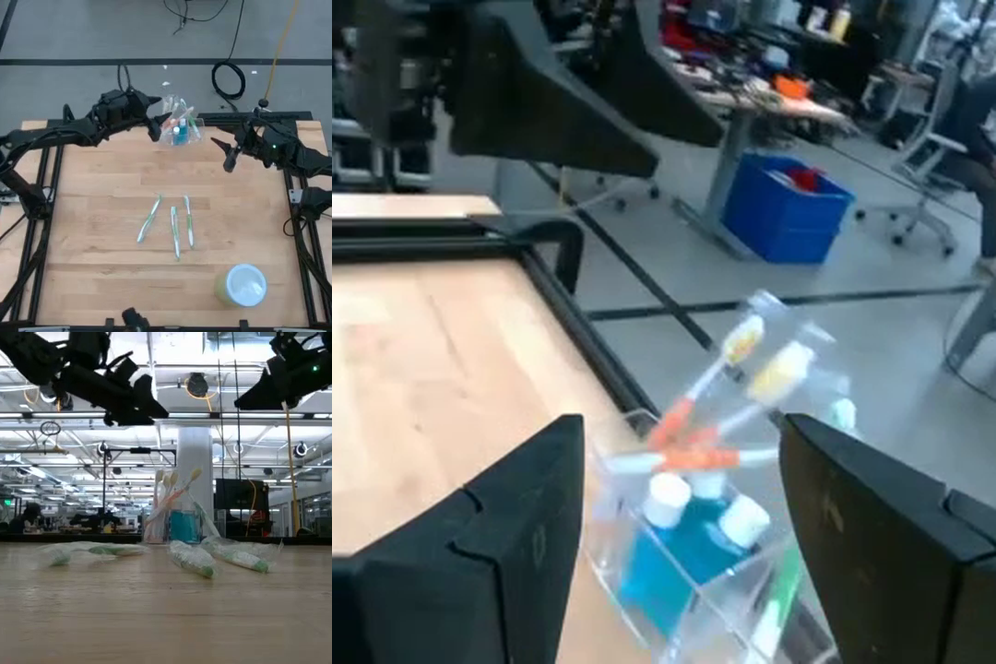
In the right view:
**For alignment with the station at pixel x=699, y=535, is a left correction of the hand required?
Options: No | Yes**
No

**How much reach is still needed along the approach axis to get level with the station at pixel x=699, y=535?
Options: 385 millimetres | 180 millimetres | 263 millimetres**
180 millimetres

